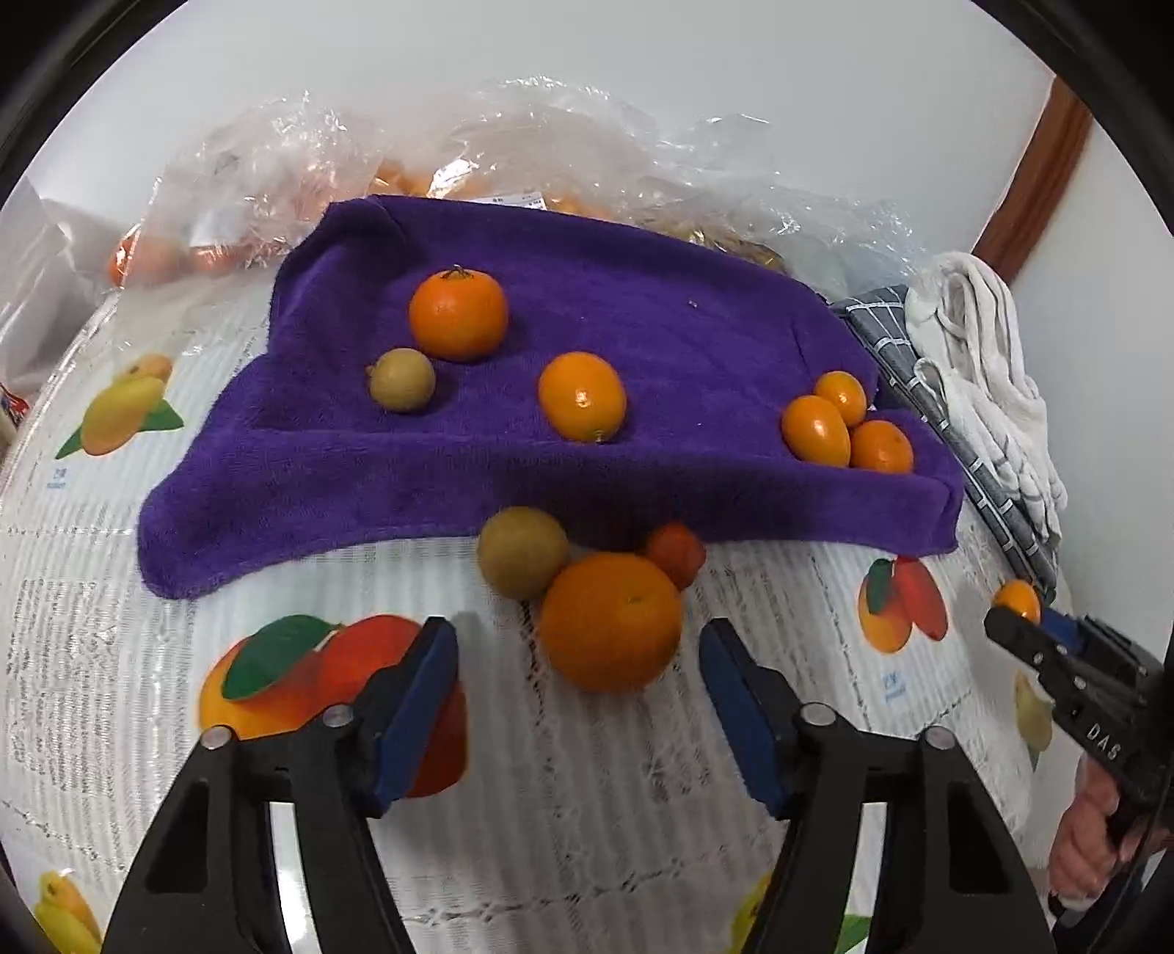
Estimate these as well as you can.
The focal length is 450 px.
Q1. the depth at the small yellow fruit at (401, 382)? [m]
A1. 0.146 metres

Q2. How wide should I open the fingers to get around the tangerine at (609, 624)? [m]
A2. 0.038 metres

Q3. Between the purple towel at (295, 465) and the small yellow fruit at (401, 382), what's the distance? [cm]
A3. 5.5 centimetres

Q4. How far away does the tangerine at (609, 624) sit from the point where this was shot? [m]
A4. 0.108 metres

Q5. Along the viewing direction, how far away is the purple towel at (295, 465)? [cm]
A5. 10.3 centimetres

